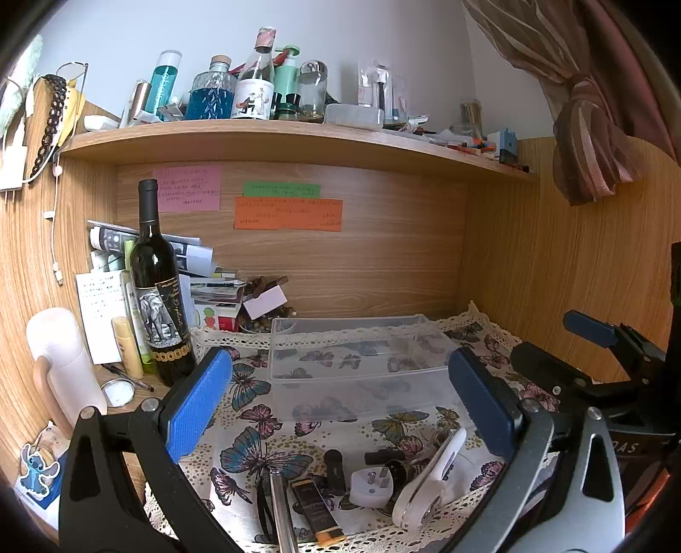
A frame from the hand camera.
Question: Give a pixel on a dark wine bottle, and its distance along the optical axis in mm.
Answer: (160, 289), 266 millimeters

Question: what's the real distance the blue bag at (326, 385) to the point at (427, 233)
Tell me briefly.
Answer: I don't see a blue bag.

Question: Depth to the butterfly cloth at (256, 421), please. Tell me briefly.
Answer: The range from the camera to the butterfly cloth at (256, 421) is 265 millimeters.

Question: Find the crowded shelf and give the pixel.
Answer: (277, 136)

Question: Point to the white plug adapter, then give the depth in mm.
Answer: (373, 485), 172 millimeters

